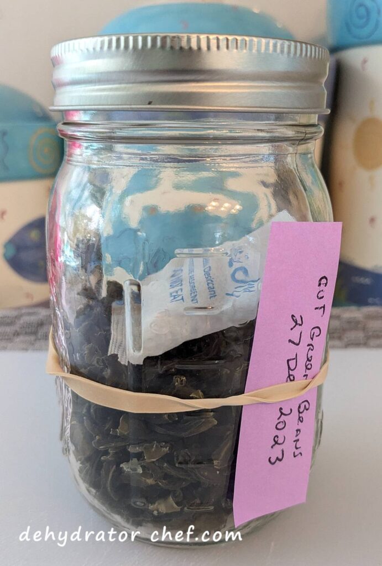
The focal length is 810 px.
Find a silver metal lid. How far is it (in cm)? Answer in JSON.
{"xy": [189, 74], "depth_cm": 19.0}
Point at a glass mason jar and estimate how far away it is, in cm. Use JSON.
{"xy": [166, 236], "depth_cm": 23.7}
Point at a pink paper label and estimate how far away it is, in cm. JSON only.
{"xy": [285, 362], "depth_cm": 21.8}
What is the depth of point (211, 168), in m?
0.214
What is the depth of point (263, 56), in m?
0.194
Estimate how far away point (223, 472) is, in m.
0.224
